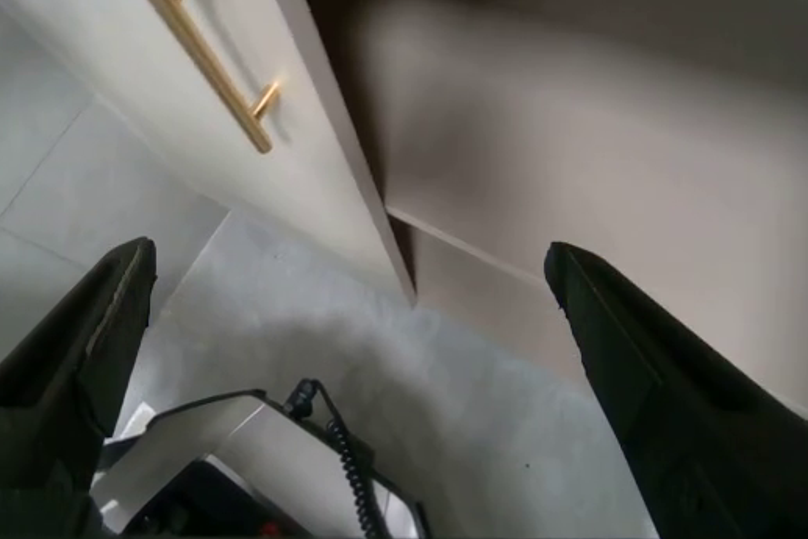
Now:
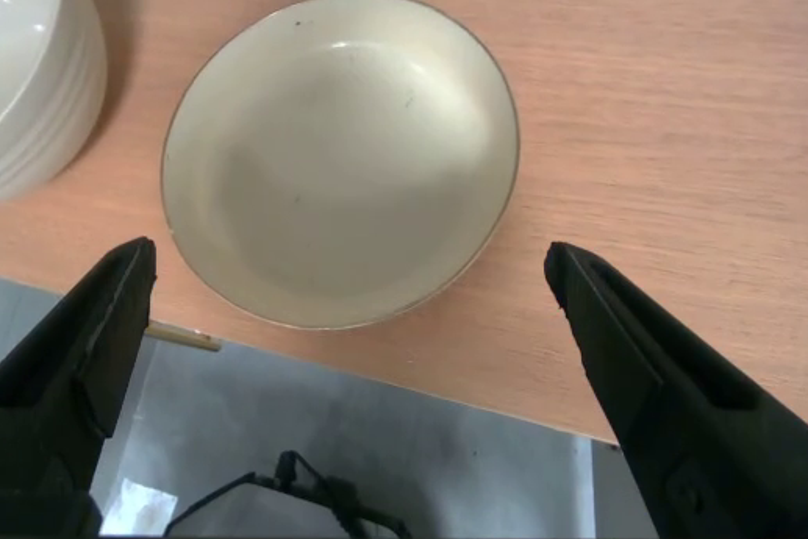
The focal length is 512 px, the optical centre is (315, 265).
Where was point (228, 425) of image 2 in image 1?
[255, 347]
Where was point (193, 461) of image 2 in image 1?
[206, 374]
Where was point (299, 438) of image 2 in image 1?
[327, 383]
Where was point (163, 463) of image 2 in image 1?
[177, 363]
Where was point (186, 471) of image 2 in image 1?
[199, 378]
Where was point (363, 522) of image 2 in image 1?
[374, 484]
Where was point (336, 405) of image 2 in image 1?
[379, 359]
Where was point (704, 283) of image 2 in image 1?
out of view
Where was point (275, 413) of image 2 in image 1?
[309, 348]
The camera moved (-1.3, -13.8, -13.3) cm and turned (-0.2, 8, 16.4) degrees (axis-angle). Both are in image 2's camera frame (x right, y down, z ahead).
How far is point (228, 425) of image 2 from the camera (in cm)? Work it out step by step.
Match in image 1: (255, 347)
Lens distortion: small
With the camera's turn undone = (255, 347) rotated by (0.2, -8, -16.4) degrees = (208, 371)
Shift in y = 371 − 425 = -54 px
Pixels from centre = 371 − 265 = 106 px
Depth = (focal length × move down − pixels from centre × move ahead) / shift = (512 × (-13.8) − 106 × (-13.3)) / (-54) = (-7065.6 − (-1409.8)) / (-54) = -5655.8 / (-54) = 104.7 cm
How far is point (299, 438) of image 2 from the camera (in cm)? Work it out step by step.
Match in image 1: (327, 383)
Lens distortion: small
With the camera's turn undone = (327, 383) rotated by (0.2, -8, -16.4) degrees = (289, 383)
Shift in y = 383 − 438 = -55 px
Pixels from centre = 383 − 265 = 118 px
Depth = (focal length × move down − pixels from centre × move ahead) / shift = (512 × (-13.8) − 118 × (-13.3)) / (-55) = (-7065.6 − (-1569.4)) / (-55) = -5496.2 / (-55) = 99.9 cm
